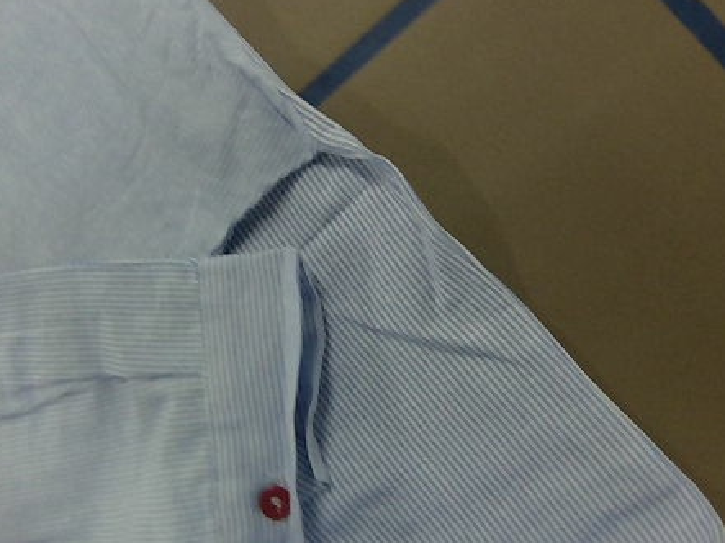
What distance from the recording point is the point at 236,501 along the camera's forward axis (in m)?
0.288

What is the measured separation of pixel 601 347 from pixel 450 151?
0.091 meters

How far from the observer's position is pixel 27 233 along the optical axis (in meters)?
0.320

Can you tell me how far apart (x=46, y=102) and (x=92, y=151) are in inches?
1.32

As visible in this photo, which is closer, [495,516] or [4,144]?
[495,516]

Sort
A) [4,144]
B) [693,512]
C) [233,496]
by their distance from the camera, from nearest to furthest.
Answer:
1. [693,512]
2. [233,496]
3. [4,144]

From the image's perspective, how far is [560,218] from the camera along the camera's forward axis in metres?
0.280

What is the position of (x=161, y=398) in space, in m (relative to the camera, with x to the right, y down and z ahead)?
(-0.079, 0.050, 0.295)

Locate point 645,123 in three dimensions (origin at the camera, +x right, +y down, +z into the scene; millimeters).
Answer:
(101, -53, 273)

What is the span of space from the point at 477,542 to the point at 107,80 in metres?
0.234

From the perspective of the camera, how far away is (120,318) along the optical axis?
0.301 m

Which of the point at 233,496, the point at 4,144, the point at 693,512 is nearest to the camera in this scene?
the point at 693,512

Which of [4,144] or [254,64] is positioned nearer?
[254,64]

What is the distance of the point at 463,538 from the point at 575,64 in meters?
0.177

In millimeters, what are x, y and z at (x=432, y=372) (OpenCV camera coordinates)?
(26, 37, 282)

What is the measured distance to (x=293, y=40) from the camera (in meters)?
0.305

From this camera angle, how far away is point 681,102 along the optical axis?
0.270 metres

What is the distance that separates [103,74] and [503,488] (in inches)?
9.04

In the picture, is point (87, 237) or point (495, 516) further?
point (87, 237)

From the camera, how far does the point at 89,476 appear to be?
0.303 m

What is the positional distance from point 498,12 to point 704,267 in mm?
119

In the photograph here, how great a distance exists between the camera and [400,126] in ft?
0.964

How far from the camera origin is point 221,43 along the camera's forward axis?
29.9 centimetres
